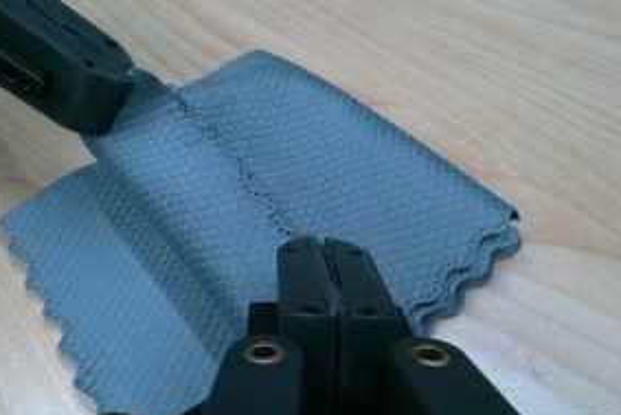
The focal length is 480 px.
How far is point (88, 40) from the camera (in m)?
0.132
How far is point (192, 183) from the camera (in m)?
0.122
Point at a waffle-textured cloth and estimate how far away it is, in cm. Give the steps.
Position in the image: (251, 161)
Opposite edges: (29, 287), (428, 150)
Size in the image = sqrt((428 - 29)**2 + (287 - 150)**2) = 422 px
Real size ~ 13.1 cm
Distance = focal length * real size / size in the image = 480 * 13.1 / 422 = 14.9 cm
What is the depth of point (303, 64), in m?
0.199
